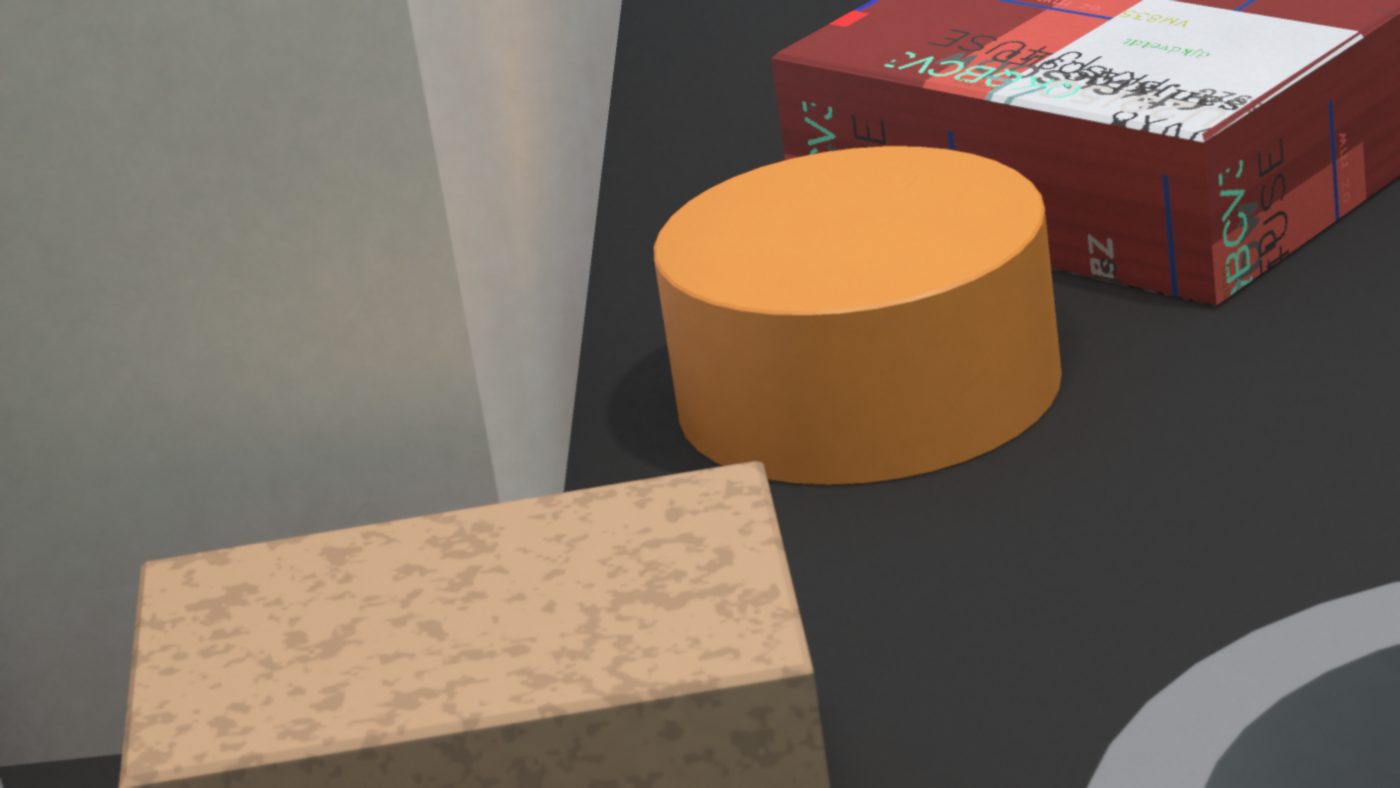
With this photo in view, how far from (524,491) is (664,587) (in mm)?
67

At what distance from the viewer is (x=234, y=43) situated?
39.3 cm

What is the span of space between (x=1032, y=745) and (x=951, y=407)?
0.071 m

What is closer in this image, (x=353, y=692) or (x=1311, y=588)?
(x=353, y=692)

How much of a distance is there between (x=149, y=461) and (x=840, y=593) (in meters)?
0.089

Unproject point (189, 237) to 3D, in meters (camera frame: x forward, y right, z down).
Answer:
(0.404, -0.058, -0.018)

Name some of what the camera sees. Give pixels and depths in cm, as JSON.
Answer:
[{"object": "cylinder", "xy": [860, 314], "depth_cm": 45.9}]

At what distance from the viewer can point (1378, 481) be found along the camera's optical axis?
0.453 m

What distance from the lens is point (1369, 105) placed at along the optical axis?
522mm

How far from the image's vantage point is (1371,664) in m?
0.373

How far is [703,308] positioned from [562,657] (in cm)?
11.0

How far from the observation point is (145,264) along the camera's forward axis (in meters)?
0.405

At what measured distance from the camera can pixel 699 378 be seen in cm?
47.7

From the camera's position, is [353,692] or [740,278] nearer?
[353,692]

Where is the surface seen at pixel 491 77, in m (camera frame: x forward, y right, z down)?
(0.454, -0.027, -0.040)

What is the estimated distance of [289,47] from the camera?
39.3cm

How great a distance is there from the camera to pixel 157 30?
392 millimetres

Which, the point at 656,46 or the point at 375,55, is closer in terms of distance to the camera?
the point at 375,55
